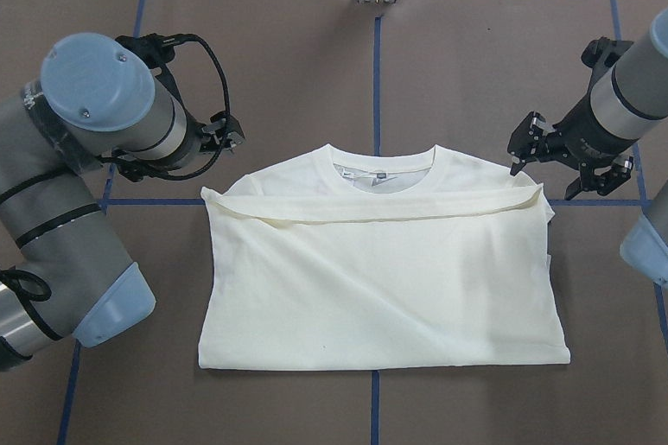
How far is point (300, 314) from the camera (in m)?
0.820
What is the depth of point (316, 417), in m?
0.789
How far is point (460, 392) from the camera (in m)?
0.797
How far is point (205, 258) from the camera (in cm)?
86.3
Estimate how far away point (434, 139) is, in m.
0.936
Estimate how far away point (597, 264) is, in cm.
86.5
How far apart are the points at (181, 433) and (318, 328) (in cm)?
22.0
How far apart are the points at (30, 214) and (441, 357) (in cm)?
49.0
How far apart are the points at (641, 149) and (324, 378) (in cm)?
59.4
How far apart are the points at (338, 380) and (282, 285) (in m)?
0.150
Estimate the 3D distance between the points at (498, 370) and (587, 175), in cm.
27.7
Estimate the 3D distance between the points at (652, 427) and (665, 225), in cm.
33.8
